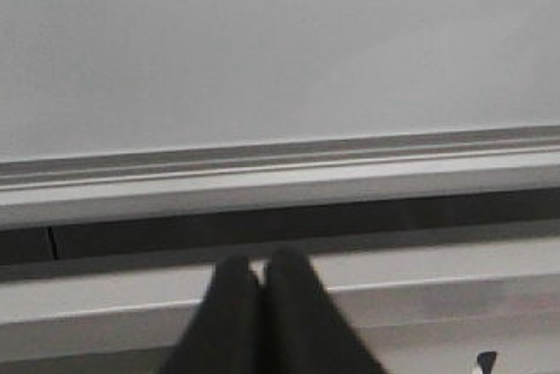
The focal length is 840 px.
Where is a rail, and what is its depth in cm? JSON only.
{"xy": [261, 161], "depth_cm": 24.7}
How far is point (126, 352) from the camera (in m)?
0.270
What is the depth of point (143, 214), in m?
0.242
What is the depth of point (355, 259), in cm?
26.1
